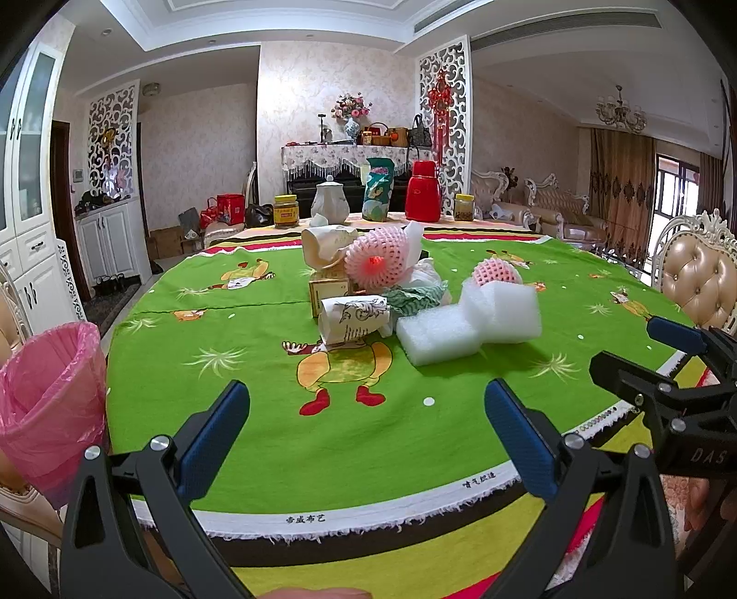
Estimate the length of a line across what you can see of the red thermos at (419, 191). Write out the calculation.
Actual size ≈ 12.6 cm
Endpoints: (406, 191), (440, 191)
Size in pixels = 440 − 406 = 34 px
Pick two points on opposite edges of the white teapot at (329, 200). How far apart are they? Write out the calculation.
Actual size ≈ 11.1 cm
Endpoints: (313, 200), (347, 200)
Size in pixels = 347 − 313 = 34 px
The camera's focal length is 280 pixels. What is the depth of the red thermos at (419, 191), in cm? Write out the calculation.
Depth = focal length × actual size ÷ size in pixels = 280 × 12.6 ÷ 34 = 103.8 cm
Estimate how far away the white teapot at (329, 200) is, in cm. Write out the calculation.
Depth = focal length × actual size ÷ size in pixels = 280 × 11.1 ÷ 34 = 91.4 cm
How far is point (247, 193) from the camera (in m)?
2.570
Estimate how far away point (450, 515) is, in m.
0.137
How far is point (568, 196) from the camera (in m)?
3.764
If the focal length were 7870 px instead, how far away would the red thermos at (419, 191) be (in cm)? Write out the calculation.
Depth = focal length × actual size ÷ size in pixels = 7870 × 12.6 ÷ 34 = 2916.5 cm
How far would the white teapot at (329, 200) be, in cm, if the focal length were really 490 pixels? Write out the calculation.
Depth = focal length × actual size ÷ size in pixels = 490 × 11.1 ÷ 34 = 160.0 cm
